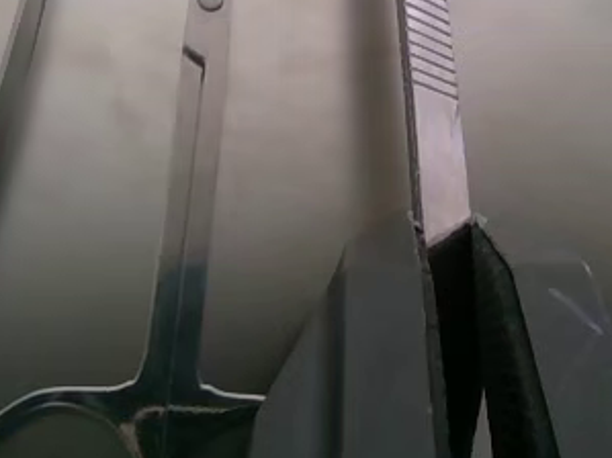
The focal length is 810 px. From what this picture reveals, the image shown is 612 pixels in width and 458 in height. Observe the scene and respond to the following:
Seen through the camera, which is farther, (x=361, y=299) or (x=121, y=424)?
(x=121, y=424)

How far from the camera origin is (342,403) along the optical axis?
0.066 m

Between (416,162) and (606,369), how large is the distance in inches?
1.67

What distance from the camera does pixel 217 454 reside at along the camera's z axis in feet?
0.333

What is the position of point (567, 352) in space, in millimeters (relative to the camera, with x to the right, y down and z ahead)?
(23, 11, 69)

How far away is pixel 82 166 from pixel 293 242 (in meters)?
0.032

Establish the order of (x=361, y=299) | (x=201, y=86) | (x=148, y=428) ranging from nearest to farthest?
(x=361, y=299) → (x=148, y=428) → (x=201, y=86)

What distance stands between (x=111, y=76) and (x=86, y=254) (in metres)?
0.029

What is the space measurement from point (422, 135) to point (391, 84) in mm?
27

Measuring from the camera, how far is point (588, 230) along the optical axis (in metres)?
0.124

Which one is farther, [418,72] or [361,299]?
[418,72]

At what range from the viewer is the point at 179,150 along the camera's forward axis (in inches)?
4.68

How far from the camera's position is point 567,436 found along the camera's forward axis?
0.203 feet

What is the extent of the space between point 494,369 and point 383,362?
0.017 metres

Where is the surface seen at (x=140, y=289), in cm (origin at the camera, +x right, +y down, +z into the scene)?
(-2.2, 0.8, 10.9)

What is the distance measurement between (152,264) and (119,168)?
0.016 m

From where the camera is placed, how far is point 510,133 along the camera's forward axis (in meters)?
0.129

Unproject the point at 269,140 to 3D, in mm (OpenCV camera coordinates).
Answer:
(-6, -14, 122)

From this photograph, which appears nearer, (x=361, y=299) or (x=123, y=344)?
(x=361, y=299)

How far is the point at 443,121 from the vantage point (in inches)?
4.18

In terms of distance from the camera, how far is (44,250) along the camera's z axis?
11.0 cm

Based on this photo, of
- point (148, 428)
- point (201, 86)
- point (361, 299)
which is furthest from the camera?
point (201, 86)

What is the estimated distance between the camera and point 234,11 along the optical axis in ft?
0.427
